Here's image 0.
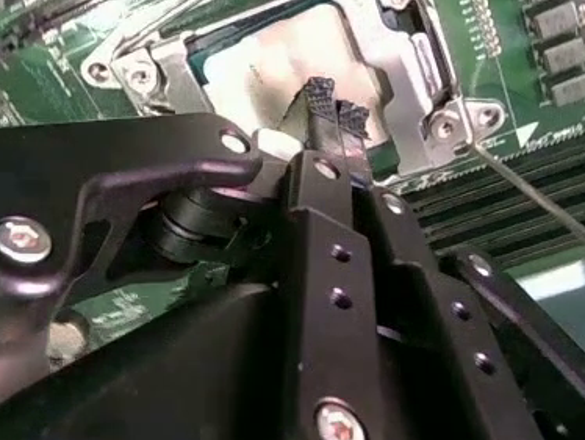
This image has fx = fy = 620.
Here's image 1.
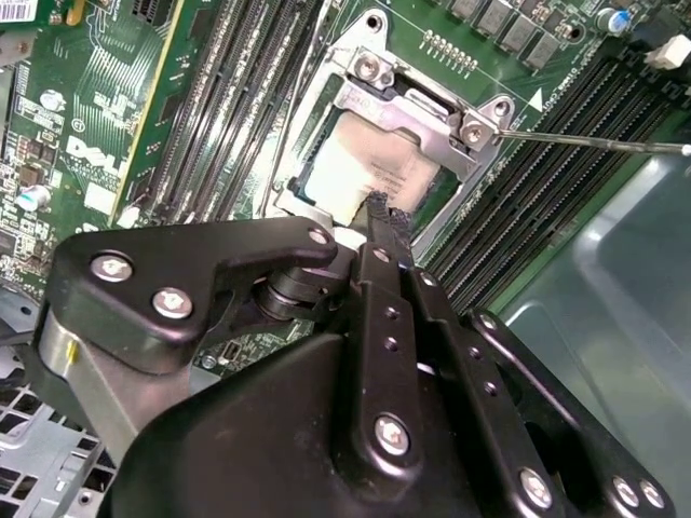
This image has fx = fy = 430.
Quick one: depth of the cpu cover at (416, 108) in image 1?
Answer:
14.9cm
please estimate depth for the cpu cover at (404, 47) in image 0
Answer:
14.9cm
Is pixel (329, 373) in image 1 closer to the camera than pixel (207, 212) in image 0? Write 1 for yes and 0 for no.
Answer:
1
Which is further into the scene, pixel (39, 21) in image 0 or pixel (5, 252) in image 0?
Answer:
pixel (39, 21) in image 0
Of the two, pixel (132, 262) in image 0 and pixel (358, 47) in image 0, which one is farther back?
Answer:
pixel (358, 47) in image 0
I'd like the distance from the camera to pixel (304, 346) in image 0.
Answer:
7.2cm
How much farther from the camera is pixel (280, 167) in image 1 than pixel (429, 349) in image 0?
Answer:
8.3cm
